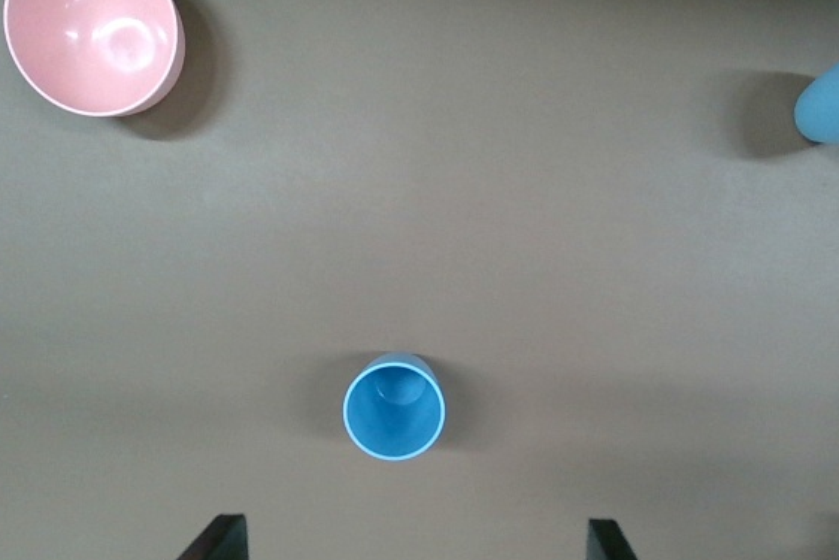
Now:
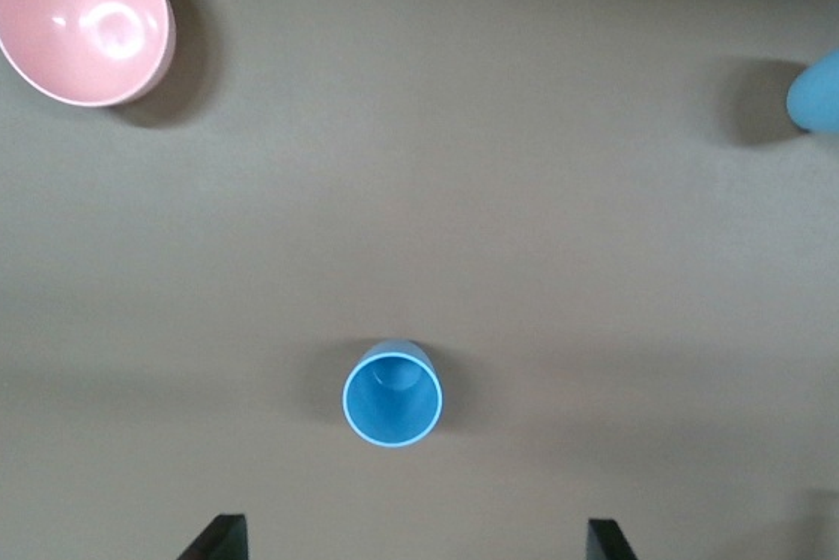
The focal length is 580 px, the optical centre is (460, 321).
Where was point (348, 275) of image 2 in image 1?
[352, 287]
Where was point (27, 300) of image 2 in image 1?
[31, 310]
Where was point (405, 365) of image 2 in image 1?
[408, 377]
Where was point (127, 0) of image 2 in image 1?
[139, 15]
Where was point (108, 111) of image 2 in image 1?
[116, 122]
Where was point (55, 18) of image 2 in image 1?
[69, 32]
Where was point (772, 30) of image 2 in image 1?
[778, 43]
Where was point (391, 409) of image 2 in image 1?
[393, 423]
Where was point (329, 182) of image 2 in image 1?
[333, 194]
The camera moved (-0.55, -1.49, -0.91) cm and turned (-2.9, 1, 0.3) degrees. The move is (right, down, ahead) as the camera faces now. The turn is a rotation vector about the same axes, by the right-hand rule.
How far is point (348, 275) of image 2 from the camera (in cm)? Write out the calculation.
Match in image 1: (352, 287)
Lens distortion: small
Without the rotation = (352, 287) rotated by (2.9, -1, -0.3) degrees = (341, 258)
Parallax in y = 258 − 275 = -17 px
Pixels from centre = 258 − 321 = -63 px
Depth = (focal length × move down − pixels from centre × move ahead) ÷ parallax = (580 × (-1.49) − (-63) × (-0.91)) ÷ (-17) = (-864.2 − 57.33) ÷ (-17) = -921.53 ÷ (-17) = 54.2 cm
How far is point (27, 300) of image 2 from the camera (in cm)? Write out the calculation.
Match in image 1: (31, 310)
Lens distortion: small
Without the rotation = (31, 310) rotated by (2.9, -1, -0.3) degrees = (14, 283)
Parallax in y = 283 − 300 = -17 px
Pixels from centre = 283 − 321 = -38 px
Depth = (focal length × move down − pixels from centre × move ahead) ÷ parallax = (580 × (-1.49) − (-38) × (-0.91)) ÷ (-17) = (-864.2 − 34.58) ÷ (-17) = -898.78 ÷ (-17) = 52.9 cm
